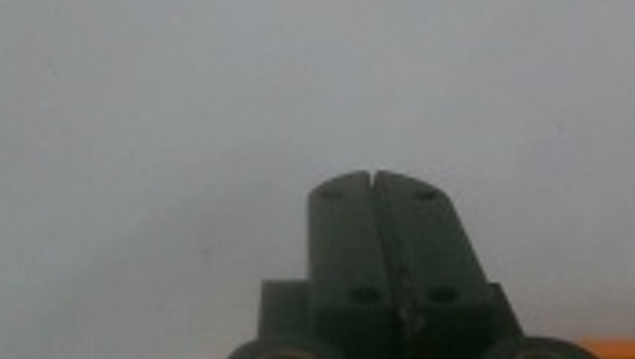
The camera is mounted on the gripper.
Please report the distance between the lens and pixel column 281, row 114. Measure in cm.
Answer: Approx. 13.0 centimetres.
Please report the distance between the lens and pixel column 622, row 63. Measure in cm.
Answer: Approx. 14.0 centimetres.
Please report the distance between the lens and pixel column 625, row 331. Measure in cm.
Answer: Approx. 12.2 centimetres.
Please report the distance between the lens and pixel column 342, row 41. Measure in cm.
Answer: Approx. 13.6 centimetres.
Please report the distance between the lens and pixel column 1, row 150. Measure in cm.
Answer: Approx. 12.3 centimetres.
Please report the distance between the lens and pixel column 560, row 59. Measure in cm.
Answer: Approx. 13.9 centimetres.
